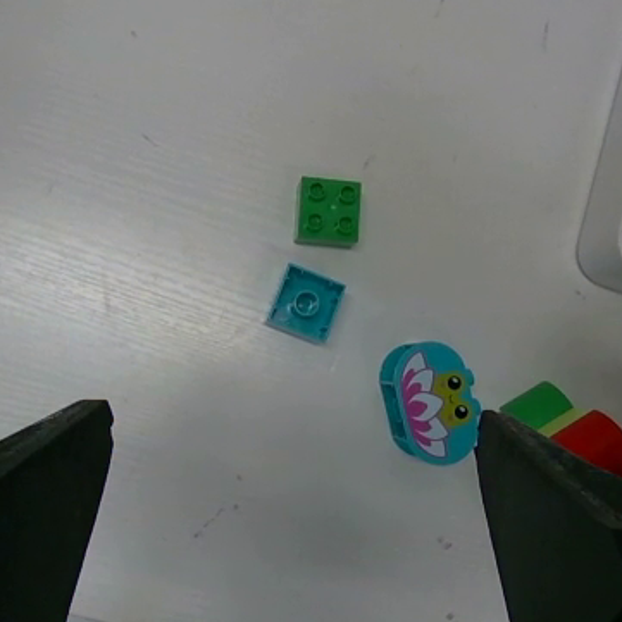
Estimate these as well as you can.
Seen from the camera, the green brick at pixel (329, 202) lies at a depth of 35 cm.
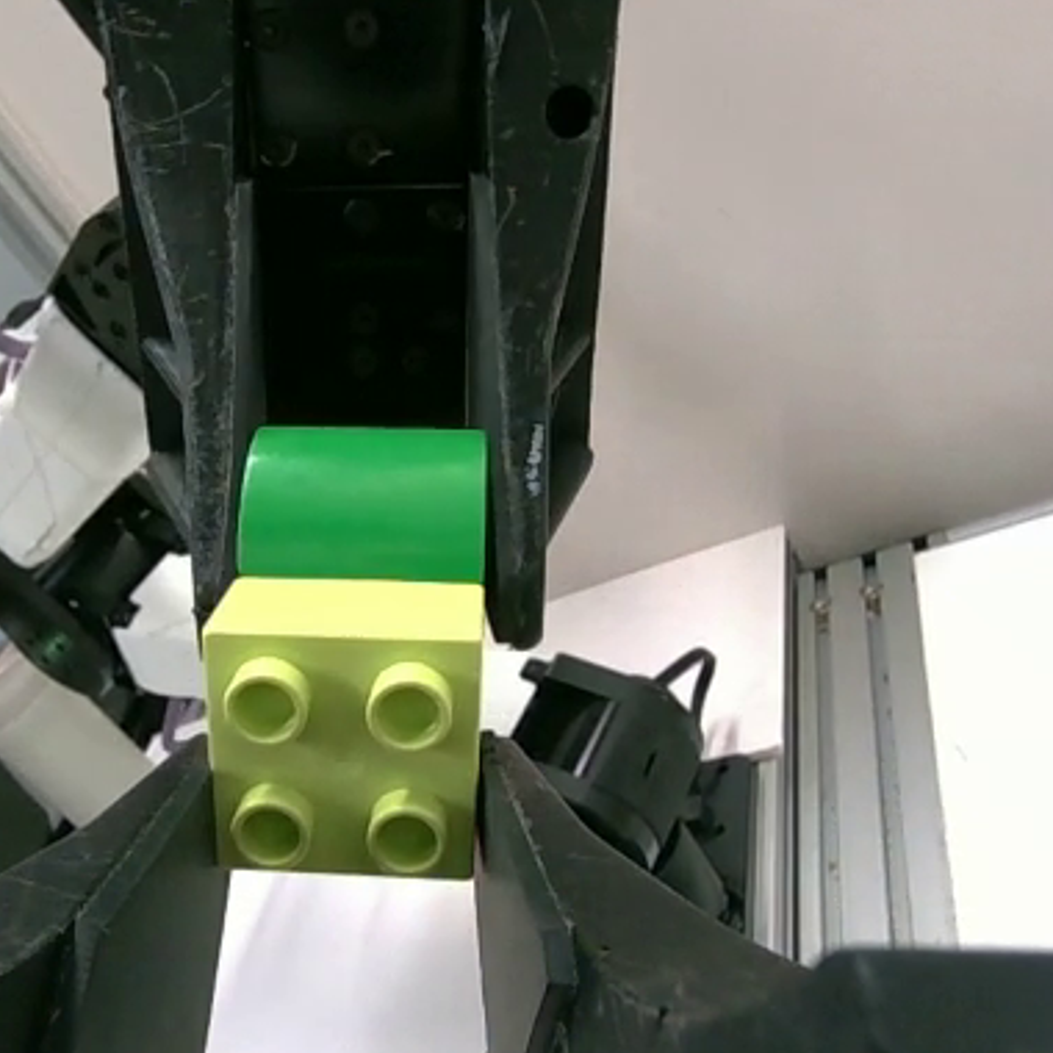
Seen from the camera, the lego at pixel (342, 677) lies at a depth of 12 cm.
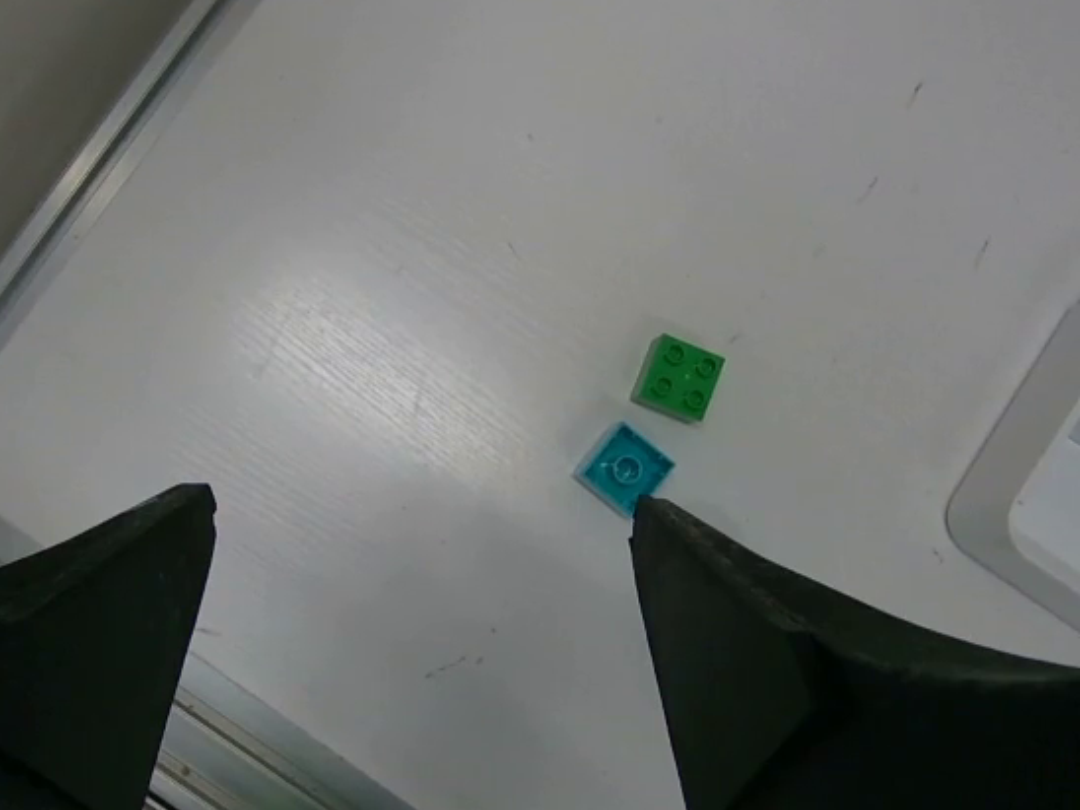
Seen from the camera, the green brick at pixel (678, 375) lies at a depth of 36 cm.
